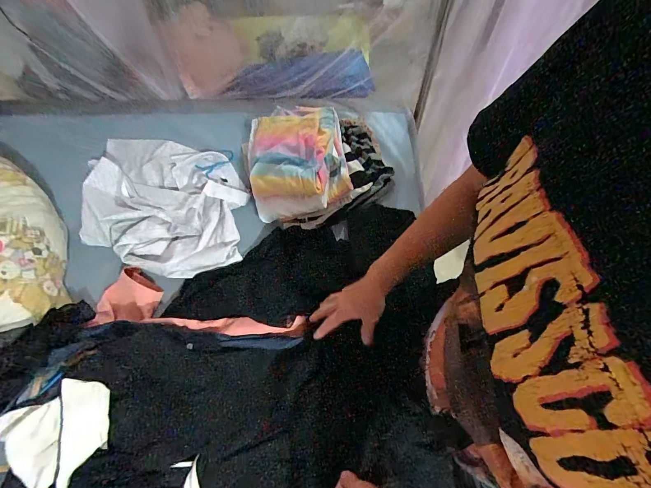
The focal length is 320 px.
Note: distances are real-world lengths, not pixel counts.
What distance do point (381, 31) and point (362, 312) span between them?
0.777m

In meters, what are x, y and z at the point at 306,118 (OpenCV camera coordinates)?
(-0.044, -0.290, 0.739)

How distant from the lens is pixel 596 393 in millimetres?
146

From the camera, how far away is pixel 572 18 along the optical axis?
43.4 centimetres

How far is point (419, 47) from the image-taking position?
915 mm

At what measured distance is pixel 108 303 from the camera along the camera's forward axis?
27.21 inches

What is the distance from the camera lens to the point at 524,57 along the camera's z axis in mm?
478

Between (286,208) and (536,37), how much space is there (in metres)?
0.514

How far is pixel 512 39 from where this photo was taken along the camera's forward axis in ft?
1.519

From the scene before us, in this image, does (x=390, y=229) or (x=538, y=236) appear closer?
(x=538, y=236)

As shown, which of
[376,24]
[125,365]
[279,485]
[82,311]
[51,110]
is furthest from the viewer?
[51,110]

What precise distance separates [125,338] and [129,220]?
0.275 m

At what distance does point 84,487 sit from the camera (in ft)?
1.669

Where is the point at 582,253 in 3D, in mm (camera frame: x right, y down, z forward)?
(139, 5, 173)

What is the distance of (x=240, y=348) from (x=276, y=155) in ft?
1.362

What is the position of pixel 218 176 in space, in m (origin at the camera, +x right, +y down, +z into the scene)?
(-0.279, -0.175, 0.836)

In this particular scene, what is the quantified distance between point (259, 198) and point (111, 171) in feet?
1.297

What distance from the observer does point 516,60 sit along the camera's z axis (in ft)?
1.587

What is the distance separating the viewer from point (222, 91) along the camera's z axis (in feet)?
3.278

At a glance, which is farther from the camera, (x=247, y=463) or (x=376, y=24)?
(x=376, y=24)

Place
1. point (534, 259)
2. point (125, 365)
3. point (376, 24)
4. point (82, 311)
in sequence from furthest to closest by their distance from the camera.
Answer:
1. point (376, 24)
2. point (82, 311)
3. point (125, 365)
4. point (534, 259)

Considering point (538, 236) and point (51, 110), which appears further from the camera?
point (51, 110)

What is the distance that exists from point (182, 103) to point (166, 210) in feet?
1.782
